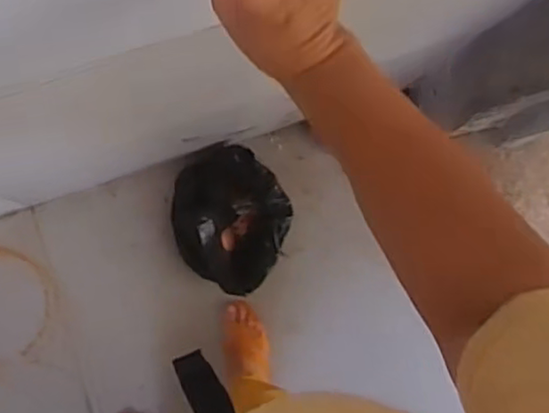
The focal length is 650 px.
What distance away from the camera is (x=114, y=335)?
4.192 feet

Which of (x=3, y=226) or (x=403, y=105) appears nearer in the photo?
(x=403, y=105)

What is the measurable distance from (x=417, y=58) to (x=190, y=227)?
52.8 cm

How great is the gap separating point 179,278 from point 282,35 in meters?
0.968

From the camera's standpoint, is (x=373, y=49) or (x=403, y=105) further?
(x=373, y=49)

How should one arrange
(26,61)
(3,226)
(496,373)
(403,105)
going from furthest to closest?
(3,226) → (26,61) → (403,105) → (496,373)

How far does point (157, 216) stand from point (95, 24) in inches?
29.04

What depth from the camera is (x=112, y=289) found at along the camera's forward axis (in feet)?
4.203

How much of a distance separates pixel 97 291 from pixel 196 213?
25.8 centimetres

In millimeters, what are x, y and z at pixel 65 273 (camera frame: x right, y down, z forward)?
(-416, 132, 1262)

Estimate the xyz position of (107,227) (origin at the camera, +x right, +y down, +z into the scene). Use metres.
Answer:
(-0.335, 0.040, 1.276)

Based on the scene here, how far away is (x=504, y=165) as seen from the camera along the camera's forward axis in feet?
4.586

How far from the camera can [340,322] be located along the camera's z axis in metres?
1.298

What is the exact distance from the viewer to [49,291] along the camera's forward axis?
1256mm

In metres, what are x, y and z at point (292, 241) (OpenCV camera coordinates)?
(0.033, 0.068, 1.318)

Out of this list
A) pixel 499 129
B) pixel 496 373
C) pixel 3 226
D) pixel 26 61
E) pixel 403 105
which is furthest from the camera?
pixel 499 129

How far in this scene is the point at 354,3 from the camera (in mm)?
1211

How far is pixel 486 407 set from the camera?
1.112 feet

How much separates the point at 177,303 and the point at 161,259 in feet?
0.306

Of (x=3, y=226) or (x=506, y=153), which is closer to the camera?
(x=3, y=226)

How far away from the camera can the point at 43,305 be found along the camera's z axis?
4.106 feet

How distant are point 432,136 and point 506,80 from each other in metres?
0.712

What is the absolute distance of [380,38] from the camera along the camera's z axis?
1.230 metres
